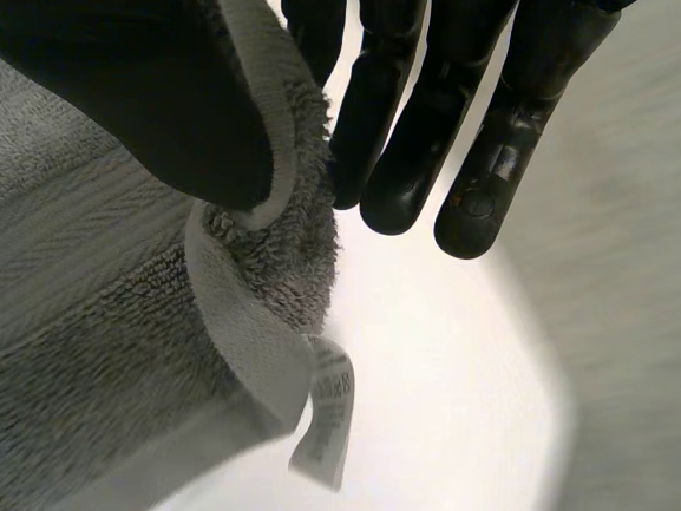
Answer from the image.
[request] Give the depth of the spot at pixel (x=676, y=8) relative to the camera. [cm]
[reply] The spot at pixel (x=676, y=8) sits about 48.0 cm away.
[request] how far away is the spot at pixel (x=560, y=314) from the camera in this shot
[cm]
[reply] 62.4 cm from the camera.
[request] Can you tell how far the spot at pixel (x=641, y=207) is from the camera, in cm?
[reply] Roughly 54.4 cm.
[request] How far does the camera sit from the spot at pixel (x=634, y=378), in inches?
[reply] I'd say 23.5 in.
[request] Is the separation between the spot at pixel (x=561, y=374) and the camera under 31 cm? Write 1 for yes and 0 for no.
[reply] 0
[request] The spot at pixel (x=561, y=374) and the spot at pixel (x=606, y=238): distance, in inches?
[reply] 7.3 in or so.
